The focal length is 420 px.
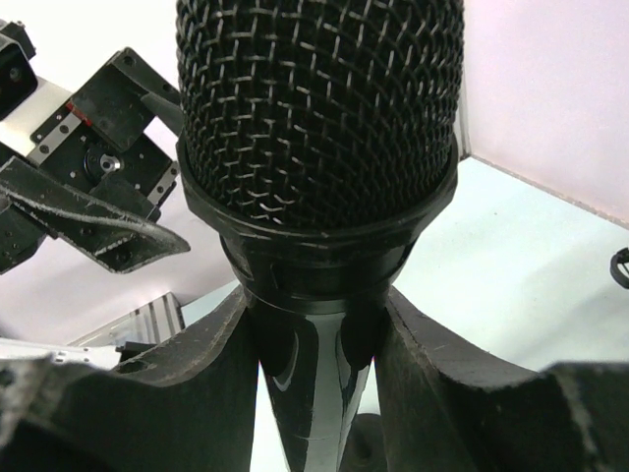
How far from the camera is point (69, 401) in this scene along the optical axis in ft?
0.111

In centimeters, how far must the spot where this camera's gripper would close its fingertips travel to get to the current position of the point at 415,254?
63.8

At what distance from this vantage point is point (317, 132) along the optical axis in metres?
0.064

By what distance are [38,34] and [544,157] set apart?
0.849 meters

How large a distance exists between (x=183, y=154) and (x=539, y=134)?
32.84 inches

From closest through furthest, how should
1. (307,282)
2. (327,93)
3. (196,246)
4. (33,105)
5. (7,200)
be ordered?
(327,93) < (307,282) < (33,105) < (7,200) < (196,246)

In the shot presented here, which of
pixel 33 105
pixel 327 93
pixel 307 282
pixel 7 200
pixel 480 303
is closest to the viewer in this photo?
pixel 327 93

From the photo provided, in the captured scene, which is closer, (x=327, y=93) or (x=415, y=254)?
(x=327, y=93)

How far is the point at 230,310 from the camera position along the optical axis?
110mm

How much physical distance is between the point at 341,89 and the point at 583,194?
32.81 inches

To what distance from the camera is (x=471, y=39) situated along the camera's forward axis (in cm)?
81.1

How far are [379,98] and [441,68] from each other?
0.012 m

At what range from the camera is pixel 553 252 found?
2.202ft

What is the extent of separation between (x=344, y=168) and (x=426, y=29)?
0.023m

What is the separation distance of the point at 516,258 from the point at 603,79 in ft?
0.960

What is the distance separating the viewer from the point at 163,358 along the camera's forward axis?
78 mm

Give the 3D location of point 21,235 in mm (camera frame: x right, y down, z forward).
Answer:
(-253, 0, 364)

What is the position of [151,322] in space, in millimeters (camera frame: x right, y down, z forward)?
(-314, 166, 818)

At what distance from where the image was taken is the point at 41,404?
32 mm

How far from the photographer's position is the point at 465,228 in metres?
0.775

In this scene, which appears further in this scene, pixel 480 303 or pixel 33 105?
pixel 480 303

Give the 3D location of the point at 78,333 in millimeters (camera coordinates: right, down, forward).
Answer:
(-468, 194, 835)

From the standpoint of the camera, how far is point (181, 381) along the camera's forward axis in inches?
2.42

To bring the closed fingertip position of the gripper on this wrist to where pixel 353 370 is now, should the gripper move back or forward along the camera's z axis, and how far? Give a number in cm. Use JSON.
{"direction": "back", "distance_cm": 3.4}

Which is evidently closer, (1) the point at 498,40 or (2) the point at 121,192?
(2) the point at 121,192

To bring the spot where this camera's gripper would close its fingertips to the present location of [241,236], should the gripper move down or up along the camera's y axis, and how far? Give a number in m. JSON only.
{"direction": "up", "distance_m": 0.018}

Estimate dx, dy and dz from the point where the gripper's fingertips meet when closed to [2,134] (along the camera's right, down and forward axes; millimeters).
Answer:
(-209, -86, 132)
